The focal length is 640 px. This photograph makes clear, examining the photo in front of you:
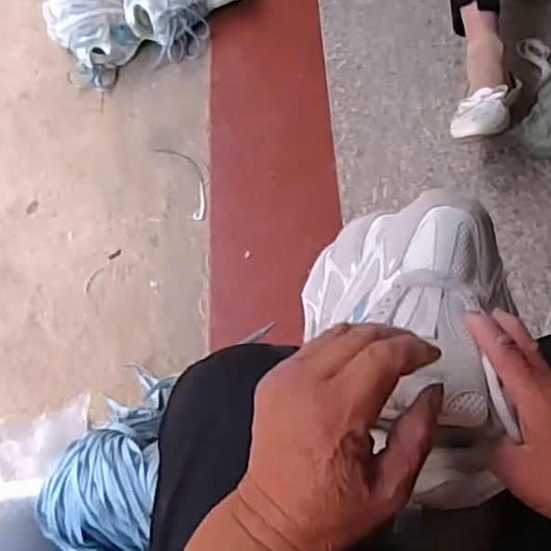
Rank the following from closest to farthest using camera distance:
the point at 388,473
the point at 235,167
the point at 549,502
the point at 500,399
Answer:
the point at 388,473 → the point at 549,502 → the point at 500,399 → the point at 235,167

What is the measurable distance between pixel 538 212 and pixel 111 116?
0.790 meters

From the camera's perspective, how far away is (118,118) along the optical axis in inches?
48.38

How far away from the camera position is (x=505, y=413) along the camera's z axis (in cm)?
37.1

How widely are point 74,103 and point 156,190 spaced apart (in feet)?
1.000

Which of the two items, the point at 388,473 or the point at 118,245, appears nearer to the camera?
the point at 388,473

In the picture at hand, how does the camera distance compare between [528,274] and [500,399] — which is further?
[528,274]

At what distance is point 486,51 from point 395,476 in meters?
0.876

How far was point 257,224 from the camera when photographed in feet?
3.377

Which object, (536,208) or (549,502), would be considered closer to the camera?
(549,502)

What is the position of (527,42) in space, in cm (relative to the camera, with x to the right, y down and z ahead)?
(44.7, -41.3, 112.5)

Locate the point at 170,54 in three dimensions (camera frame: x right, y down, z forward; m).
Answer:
(-0.199, -0.420, 1.243)

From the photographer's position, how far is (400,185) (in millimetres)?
1036

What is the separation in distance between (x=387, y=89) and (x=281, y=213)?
0.312 meters

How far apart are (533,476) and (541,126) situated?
2.524 feet

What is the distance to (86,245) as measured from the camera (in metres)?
1.107

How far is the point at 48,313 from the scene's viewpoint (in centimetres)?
107.2

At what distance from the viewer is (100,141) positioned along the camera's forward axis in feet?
3.993

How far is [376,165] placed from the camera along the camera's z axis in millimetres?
1060

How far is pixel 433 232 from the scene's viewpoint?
461 mm

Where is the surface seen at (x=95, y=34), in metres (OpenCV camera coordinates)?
(-0.326, -0.438, 1.199)

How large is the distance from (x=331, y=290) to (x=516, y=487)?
24.4 cm

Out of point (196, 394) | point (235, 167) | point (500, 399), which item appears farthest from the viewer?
point (235, 167)
